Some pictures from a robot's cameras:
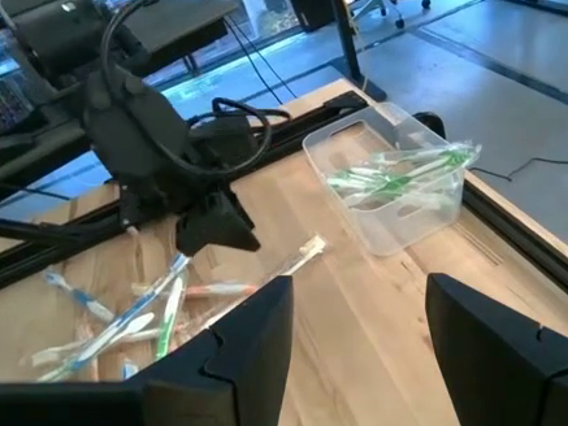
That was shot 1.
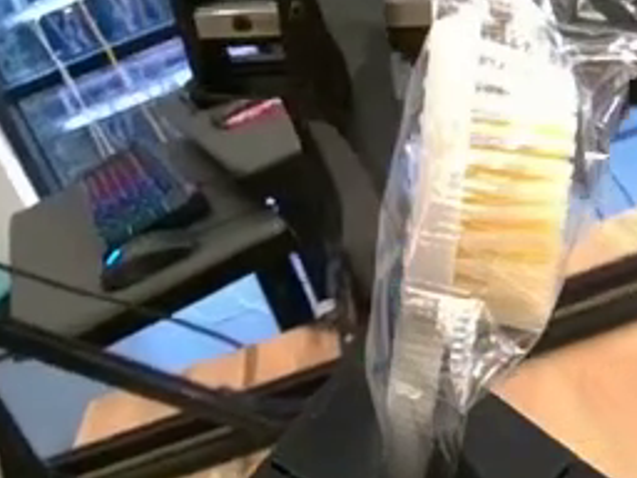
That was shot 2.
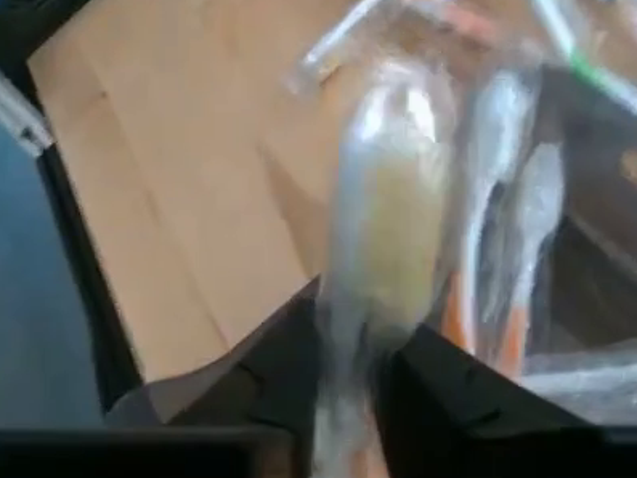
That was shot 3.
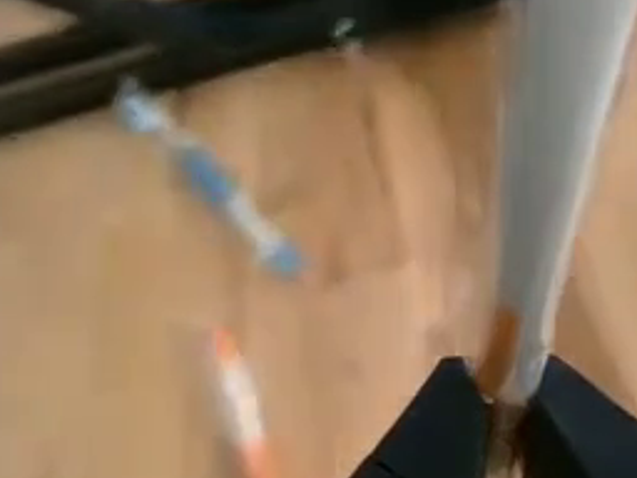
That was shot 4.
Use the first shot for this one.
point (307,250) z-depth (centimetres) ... 52.7
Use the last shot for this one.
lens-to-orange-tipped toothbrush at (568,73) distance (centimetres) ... 6.8
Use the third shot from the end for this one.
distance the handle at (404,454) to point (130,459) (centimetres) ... 70.3
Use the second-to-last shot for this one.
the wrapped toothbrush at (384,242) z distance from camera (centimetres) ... 8.6
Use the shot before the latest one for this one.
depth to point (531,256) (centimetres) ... 21.1
